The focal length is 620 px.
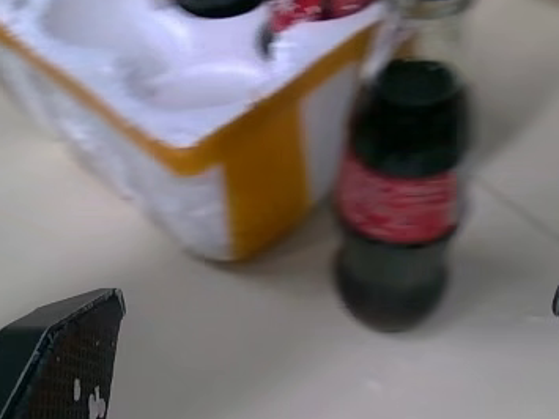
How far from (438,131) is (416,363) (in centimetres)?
12.5

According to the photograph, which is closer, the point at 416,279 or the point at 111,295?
the point at 111,295

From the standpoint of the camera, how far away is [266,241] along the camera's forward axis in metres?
0.33

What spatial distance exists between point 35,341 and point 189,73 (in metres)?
0.27

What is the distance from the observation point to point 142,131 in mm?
262

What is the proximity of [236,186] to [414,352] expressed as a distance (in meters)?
0.12

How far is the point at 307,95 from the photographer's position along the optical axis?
0.922ft

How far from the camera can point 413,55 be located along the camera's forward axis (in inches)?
8.17

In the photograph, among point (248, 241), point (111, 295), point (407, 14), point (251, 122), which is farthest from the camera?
point (248, 241)

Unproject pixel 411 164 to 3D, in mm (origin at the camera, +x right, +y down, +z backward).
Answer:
(47, -15, -225)

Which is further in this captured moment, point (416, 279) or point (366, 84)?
point (416, 279)

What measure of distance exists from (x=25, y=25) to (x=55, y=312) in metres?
0.28

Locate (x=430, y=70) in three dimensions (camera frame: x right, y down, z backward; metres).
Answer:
(0.049, -0.045, -0.210)

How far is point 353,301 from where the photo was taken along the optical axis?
0.993 ft

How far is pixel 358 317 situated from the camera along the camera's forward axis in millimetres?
308

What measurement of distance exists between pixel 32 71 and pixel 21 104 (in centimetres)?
7.2

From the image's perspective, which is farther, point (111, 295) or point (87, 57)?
point (87, 57)

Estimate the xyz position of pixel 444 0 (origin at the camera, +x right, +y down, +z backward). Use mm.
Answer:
(48, -60, -189)

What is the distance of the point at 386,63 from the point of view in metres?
0.22

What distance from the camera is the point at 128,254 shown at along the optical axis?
13.49 inches

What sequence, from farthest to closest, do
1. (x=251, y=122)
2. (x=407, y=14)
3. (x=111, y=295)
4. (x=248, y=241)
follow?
(x=248, y=241), (x=251, y=122), (x=407, y=14), (x=111, y=295)

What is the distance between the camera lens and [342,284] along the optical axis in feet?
1.00

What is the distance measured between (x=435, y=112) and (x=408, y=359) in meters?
0.13
